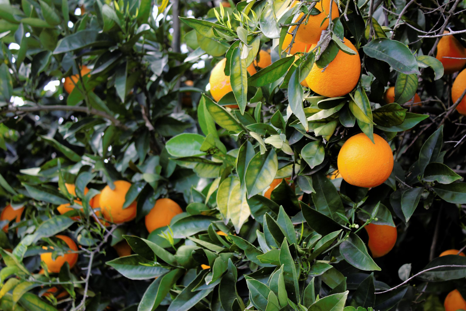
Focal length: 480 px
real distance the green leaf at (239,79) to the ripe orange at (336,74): 13cm
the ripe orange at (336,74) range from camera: 62cm
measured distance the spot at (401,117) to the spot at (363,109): 6cm
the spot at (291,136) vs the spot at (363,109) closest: the spot at (363,109)
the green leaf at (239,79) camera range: 63cm
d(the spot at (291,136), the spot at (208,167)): 17cm
